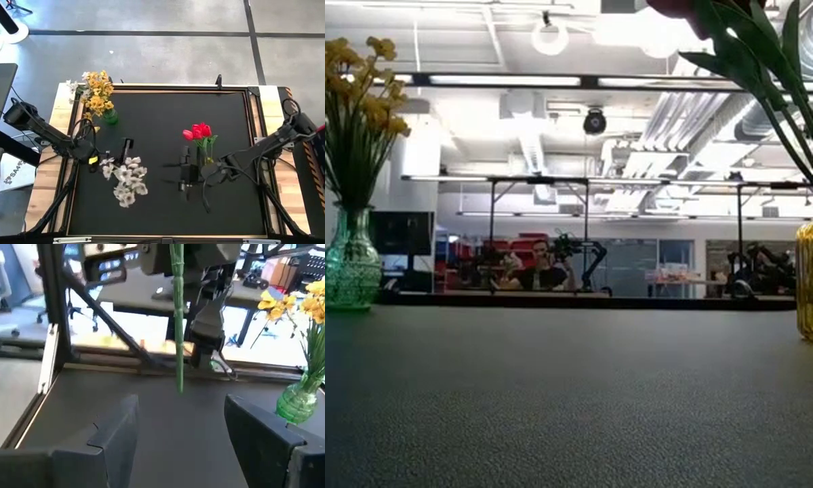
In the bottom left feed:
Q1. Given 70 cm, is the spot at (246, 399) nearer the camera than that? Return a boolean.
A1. true

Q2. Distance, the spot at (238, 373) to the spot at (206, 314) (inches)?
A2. roughly 8.3 in

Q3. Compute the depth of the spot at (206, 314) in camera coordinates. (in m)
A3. 0.514 m, roughly.

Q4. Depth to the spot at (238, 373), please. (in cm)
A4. The depth is 62.2 cm.

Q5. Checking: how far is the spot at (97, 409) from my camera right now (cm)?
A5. 46.4 cm or so.

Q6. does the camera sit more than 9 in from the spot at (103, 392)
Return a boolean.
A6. true

